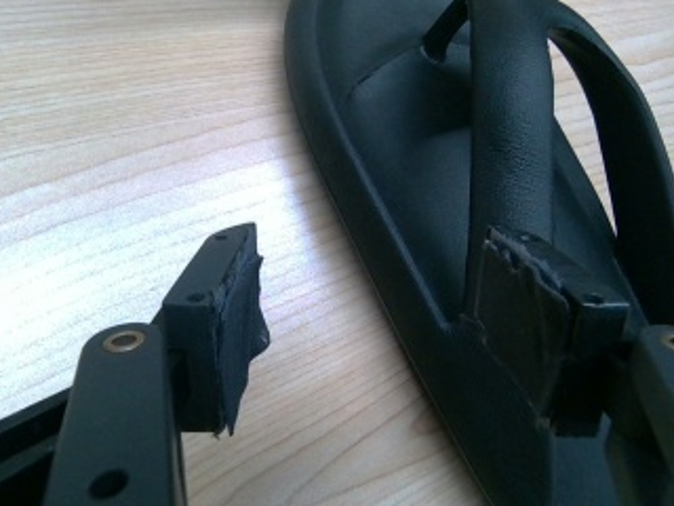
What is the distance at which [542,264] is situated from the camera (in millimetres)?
84

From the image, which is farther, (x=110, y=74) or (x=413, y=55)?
(x=413, y=55)

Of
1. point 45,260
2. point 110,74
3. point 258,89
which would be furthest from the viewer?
point 258,89

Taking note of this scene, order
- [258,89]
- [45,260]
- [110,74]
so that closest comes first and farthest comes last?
[45,260]
[110,74]
[258,89]

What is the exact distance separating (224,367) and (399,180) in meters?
0.107

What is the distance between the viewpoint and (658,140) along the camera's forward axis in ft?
0.580

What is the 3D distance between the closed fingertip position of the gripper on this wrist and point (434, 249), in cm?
4.9

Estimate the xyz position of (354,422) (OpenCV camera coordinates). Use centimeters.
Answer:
(0.6, 5.6, 15.1)

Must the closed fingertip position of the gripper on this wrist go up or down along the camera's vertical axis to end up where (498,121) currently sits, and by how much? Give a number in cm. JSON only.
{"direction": "up", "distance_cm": 4.7}

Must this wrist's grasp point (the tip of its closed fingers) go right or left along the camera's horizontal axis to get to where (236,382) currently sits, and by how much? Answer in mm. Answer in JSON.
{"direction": "left", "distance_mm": 26}

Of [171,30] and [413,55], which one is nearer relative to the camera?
[171,30]

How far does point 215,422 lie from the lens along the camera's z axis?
76 millimetres

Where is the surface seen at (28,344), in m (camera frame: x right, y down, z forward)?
(-0.086, 0.026, 0.124)

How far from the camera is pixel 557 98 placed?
0.244m

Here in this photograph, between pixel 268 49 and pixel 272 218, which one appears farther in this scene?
pixel 268 49

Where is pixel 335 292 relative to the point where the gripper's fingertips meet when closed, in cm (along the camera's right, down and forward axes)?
(-0.7, 0.7, 5.0)

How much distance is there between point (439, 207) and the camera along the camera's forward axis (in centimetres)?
16.8

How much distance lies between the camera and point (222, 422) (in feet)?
0.251

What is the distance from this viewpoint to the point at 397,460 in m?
0.152

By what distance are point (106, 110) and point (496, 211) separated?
131mm

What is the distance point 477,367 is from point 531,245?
52mm

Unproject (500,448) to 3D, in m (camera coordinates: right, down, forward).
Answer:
(0.047, 0.056, 0.133)

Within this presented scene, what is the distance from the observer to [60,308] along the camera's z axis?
5.09 inches

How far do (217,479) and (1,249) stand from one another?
9.2 centimetres

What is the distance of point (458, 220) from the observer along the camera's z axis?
0.555 feet

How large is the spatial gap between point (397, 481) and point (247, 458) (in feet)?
0.165

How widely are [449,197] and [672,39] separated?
10.09 inches
